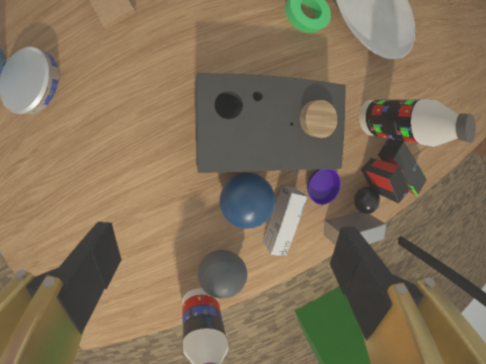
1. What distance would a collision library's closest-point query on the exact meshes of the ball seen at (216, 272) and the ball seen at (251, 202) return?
Approximately 0.040 m
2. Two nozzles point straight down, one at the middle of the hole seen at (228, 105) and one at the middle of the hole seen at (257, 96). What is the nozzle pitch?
Approximately 0.031 m
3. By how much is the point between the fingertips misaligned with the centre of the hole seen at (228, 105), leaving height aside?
Approximately 0.075 m
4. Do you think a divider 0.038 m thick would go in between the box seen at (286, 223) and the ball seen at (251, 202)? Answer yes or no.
No
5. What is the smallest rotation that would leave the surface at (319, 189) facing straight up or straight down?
Approximately 0 deg
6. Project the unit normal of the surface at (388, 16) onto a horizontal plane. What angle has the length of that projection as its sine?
Approximately 0 deg
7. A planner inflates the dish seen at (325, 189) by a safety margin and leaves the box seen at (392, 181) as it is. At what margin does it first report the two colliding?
Approximately 0.050 m
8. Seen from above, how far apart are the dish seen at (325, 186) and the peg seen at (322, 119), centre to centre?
Approximately 0.102 m
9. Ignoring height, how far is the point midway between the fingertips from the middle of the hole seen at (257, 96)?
Approximately 0.098 m
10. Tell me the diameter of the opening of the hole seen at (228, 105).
Approximately 0.029 m
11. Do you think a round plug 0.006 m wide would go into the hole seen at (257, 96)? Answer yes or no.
Yes
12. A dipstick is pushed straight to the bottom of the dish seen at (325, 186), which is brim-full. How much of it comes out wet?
Approximately 0.013 m
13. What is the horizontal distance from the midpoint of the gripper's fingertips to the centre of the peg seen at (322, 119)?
Approximately 0.137 m
